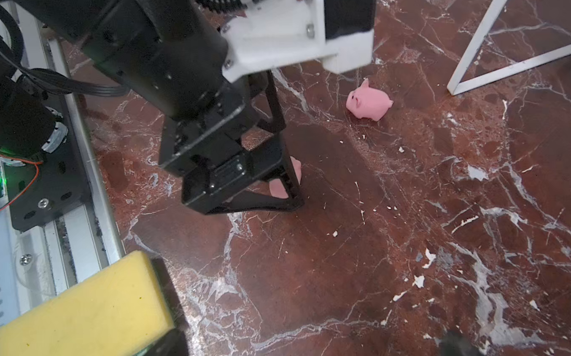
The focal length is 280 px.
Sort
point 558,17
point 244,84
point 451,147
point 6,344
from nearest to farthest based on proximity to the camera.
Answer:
point 244,84
point 6,344
point 451,147
point 558,17

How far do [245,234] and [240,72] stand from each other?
0.525 ft

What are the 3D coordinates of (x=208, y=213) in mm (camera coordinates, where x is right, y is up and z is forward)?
(-47, -20, 180)

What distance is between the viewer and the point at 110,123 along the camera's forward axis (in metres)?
0.358

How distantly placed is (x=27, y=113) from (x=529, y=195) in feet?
1.643

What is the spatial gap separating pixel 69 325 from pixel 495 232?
371 mm

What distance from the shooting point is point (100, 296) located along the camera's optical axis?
0.247 m

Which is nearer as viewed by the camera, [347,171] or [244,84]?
[244,84]

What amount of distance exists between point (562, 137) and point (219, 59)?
357mm

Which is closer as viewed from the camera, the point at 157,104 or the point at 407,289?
the point at 157,104

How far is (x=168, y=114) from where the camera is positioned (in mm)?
174

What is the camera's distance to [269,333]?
0.792ft

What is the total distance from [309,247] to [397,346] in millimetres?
106

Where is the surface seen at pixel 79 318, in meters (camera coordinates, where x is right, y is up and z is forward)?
(-0.162, -0.105, 0.240)

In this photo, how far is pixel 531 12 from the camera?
0.365 meters

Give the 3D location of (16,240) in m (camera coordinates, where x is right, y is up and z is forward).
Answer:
(-0.260, -0.057, 0.300)

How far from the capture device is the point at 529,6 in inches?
14.52

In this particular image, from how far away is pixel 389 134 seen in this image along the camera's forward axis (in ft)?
1.016

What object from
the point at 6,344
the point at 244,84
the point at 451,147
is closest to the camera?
the point at 244,84

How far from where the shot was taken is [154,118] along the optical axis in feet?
1.160

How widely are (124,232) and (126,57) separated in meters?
0.203

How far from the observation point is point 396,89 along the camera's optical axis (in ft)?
1.096
